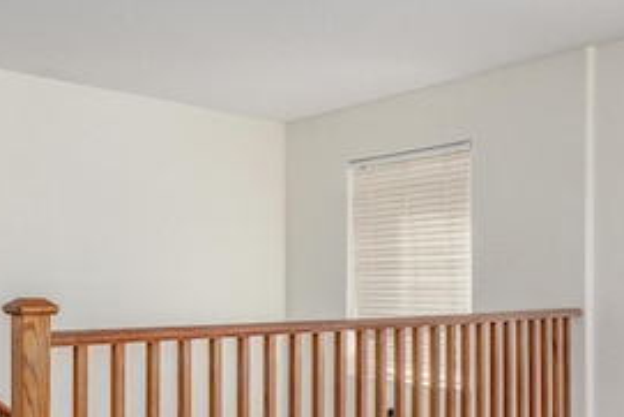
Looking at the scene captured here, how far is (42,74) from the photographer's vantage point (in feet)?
11.8

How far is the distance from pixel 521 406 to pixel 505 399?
0.49 ft

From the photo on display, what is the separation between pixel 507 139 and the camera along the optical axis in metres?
4.00

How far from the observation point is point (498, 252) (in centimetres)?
398

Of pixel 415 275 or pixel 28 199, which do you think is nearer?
pixel 28 199

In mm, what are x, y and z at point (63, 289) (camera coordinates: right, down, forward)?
(-1325, 424, 3610)

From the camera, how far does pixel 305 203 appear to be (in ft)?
16.1

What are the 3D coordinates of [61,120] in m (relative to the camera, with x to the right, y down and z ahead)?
(-1.35, -0.48, 3.71)

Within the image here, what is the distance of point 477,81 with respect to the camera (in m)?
4.14

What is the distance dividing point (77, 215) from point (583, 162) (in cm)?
251

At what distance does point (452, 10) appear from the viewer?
3179 millimetres

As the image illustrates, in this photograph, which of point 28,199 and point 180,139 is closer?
point 28,199

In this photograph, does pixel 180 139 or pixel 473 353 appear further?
pixel 180 139

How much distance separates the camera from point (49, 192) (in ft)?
11.8

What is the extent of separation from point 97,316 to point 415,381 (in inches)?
72.1

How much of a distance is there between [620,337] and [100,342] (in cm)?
272

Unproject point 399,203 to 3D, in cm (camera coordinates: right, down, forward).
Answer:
(49, -1, 449)

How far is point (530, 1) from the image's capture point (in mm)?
3147

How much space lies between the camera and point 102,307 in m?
3.82

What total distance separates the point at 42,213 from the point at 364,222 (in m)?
2.02

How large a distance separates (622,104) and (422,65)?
910 mm
